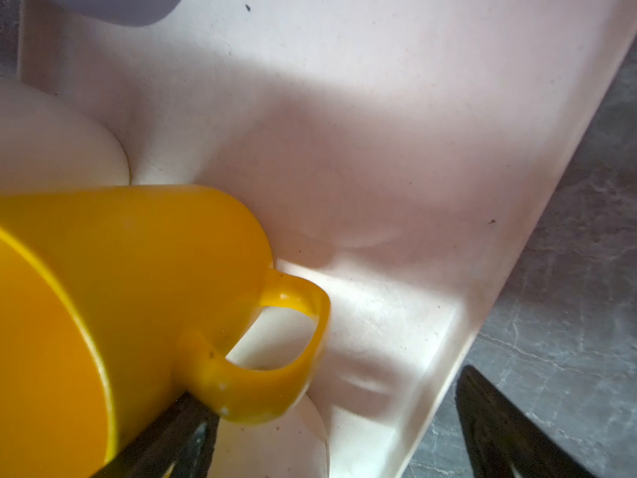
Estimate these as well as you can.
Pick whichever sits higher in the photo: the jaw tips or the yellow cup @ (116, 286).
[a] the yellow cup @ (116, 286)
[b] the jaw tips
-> a
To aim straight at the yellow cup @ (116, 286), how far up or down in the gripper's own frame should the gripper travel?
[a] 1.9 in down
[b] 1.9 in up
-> b
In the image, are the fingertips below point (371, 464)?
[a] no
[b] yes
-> a
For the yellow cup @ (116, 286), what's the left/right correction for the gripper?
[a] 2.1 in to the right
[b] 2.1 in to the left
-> b
